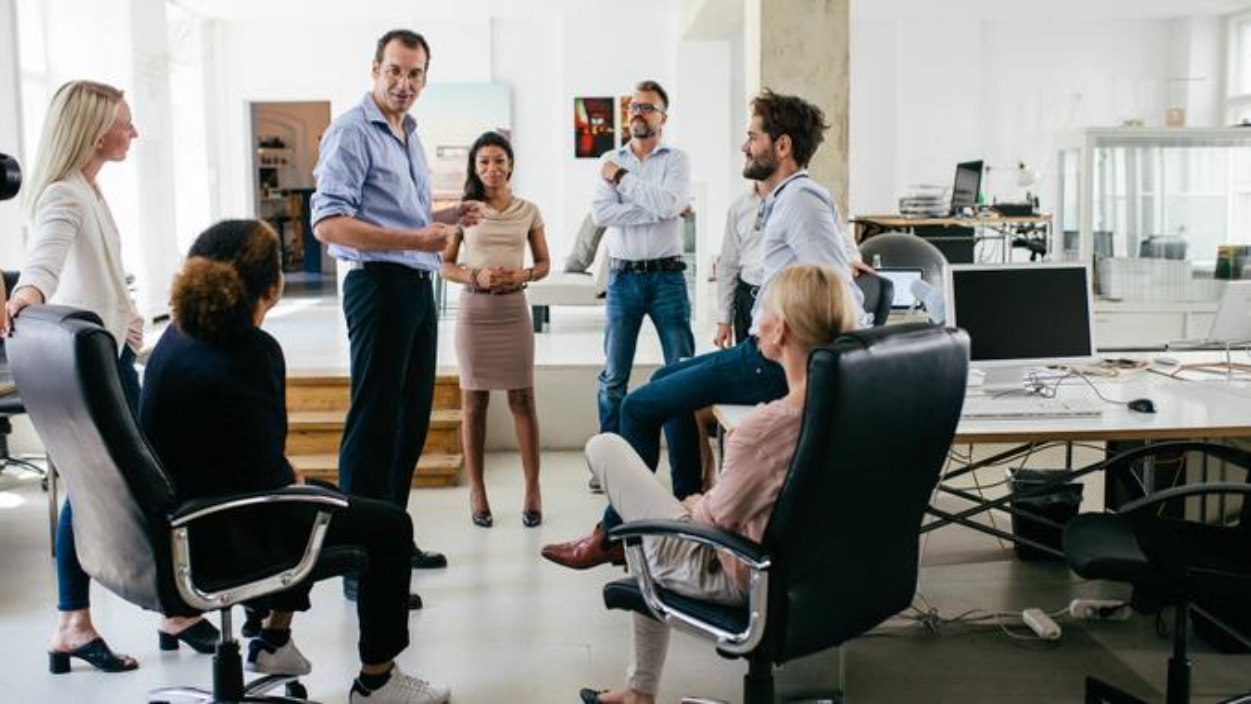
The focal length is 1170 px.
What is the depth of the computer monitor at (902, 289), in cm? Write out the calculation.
Edges: (876, 273), (922, 273)
True size ≈ 21.0 cm
Apparent size = 922 - 876 = 46 px
Distance from the camera = focal length × true size / apparent size = 1170 × 21.0 / 46 = 534.1 cm
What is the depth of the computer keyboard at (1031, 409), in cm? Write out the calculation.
Edges: (962, 408), (1101, 408)
True size ≈ 37.7 cm
Apparent size = 1101 - 962 = 139 px
Distance from the camera = focal length × true size / apparent size = 1170 × 37.7 / 139 = 317.3 cm
